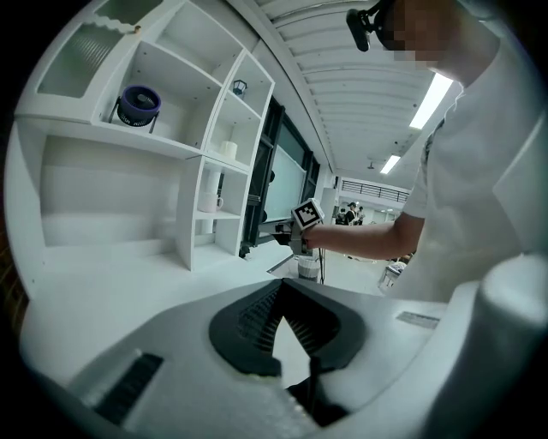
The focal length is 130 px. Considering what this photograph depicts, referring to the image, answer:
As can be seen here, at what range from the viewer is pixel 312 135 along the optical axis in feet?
7.940

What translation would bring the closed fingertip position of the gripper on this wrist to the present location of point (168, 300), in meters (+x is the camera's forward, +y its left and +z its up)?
(0.205, 0.373, -0.222)

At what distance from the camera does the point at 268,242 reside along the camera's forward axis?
233.9cm

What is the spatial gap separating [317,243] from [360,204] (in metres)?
5.786

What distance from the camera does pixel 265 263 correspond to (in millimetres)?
1779

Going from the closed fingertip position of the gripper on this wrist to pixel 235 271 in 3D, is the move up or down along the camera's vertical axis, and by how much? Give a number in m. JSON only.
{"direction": "down", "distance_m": 0.213}

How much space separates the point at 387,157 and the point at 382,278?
9.644 ft

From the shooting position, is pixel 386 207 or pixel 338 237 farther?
pixel 386 207

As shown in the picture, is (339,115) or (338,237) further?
(339,115)

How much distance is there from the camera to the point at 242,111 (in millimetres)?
567

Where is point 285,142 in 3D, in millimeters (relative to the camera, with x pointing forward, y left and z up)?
(2191, -163, 1406)

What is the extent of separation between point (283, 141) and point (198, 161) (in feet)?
6.864

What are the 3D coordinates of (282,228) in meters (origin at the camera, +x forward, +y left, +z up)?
(0.373, -0.018, -0.029)

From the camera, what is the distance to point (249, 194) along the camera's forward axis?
170.3 centimetres

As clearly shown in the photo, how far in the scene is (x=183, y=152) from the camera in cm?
42.4

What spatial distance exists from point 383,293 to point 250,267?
2.486m

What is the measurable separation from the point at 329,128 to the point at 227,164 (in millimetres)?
2808

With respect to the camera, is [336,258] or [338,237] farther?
[336,258]

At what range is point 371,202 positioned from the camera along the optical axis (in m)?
4.676

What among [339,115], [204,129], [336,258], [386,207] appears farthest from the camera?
[386,207]

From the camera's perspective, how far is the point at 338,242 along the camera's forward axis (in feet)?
1.088

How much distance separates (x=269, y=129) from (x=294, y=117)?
676mm

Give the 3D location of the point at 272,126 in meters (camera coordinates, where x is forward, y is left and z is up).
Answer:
(1.707, 0.061, 1.390)

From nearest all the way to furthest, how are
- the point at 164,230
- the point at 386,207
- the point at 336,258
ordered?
the point at 164,230, the point at 336,258, the point at 386,207

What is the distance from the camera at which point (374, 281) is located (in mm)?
2080

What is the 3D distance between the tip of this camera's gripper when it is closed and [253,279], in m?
0.539

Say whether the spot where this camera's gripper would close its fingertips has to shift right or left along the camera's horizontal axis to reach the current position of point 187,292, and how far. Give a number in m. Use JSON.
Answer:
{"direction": "left", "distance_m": 0.339}
